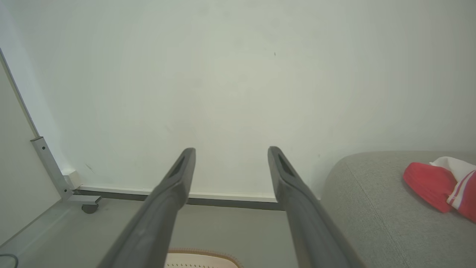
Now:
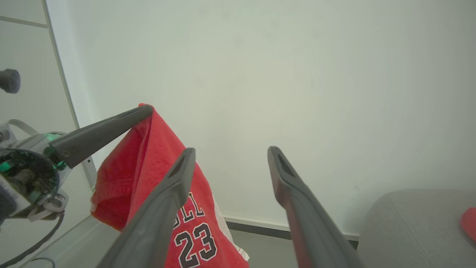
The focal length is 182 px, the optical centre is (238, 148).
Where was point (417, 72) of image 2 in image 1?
[371, 41]
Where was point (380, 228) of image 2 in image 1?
[337, 188]
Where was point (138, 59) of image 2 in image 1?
[85, 28]
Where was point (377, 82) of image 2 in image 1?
[335, 51]
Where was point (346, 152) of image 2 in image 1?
[308, 122]
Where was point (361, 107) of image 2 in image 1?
[321, 77]
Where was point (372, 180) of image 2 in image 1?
[332, 147]
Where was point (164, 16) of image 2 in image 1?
out of view
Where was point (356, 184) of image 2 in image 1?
[318, 152]
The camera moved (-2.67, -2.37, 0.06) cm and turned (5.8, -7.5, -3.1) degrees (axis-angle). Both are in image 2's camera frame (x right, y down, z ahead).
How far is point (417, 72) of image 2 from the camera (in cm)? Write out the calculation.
Same point in image 1: (371, 41)
Lens distortion: too large to triangulate
Depth ≈ 43.5 cm
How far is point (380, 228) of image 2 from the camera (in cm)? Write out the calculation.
Same point in image 1: (337, 188)
Lens distortion: small
Corrected for the turn = (337, 188) rotated by (-5.8, 7.5, 3.1) degrees = (371, 219)
Disparity in x = 371 - 380 = -9 px, too small to triangulate
Depth ≈ 39.5 cm
